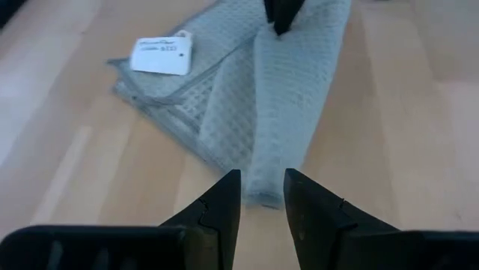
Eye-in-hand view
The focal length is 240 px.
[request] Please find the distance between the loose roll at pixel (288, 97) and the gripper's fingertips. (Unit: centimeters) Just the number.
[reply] 7
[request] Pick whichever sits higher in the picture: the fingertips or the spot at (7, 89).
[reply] the spot at (7, 89)
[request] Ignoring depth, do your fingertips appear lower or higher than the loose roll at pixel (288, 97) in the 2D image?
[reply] lower
